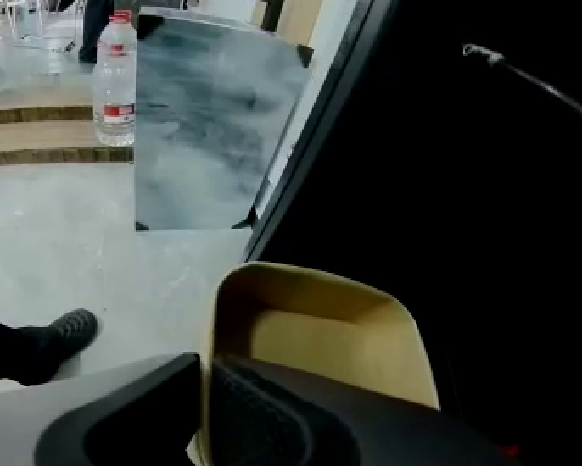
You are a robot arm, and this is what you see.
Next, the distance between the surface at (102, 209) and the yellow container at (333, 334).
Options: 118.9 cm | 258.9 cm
118.9 cm

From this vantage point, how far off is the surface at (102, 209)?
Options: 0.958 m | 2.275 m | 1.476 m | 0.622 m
0.958 m

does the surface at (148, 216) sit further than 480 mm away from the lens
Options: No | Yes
Yes

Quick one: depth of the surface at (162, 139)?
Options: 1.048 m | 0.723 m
0.723 m

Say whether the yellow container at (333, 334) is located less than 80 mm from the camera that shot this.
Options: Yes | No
No

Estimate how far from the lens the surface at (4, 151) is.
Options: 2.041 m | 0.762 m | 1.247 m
0.762 m

